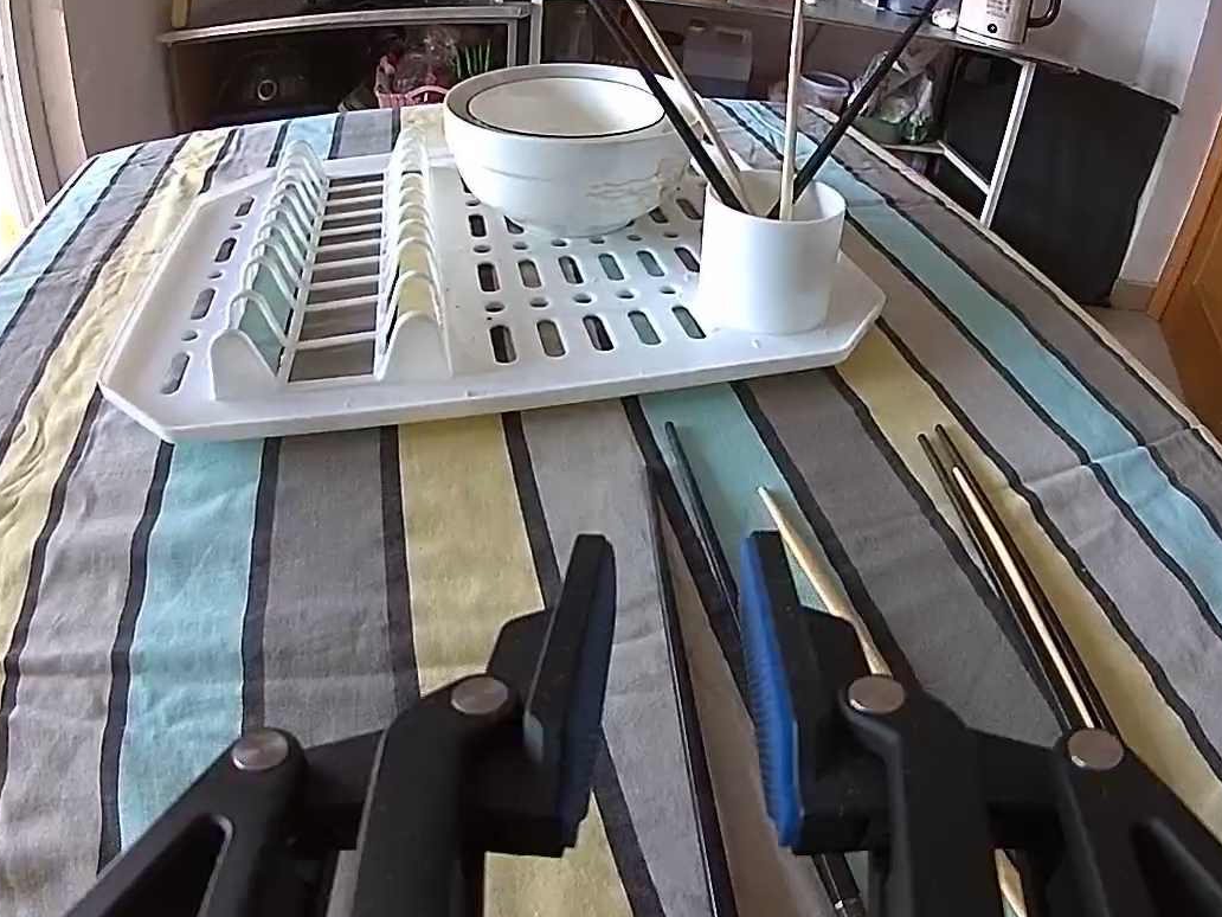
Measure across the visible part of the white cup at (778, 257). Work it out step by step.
Actual size ~ 6.5 cm
Edges: (701, 251), (837, 263)
Size in pixels = sqrt((837 - 701)**2 + (263 - 251)**2) = 137 px
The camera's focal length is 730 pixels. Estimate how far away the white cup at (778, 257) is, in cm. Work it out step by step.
Distance from the camera = focal length * actual size / size in pixels = 730 * 6.5 / 137 = 34.6 cm
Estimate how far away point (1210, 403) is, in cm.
149.2
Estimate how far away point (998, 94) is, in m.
1.528
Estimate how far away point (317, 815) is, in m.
0.062
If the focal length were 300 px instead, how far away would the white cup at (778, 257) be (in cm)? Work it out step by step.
Distance from the camera = focal length * actual size / size in pixels = 300 * 6.5 / 137 = 14.2 cm
